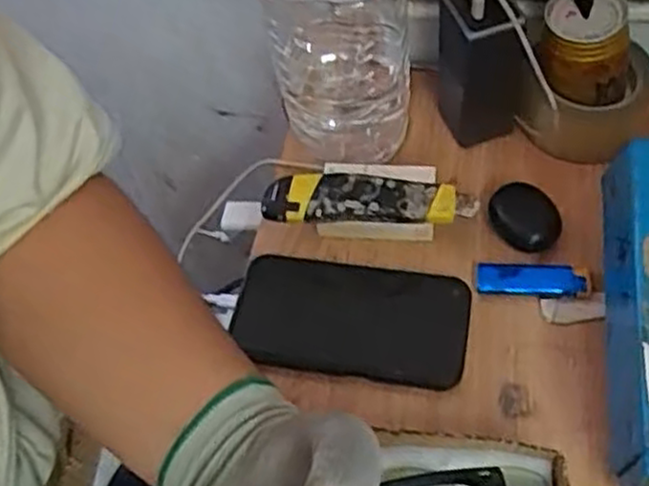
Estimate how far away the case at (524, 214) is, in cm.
57.5
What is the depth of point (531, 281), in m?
0.546
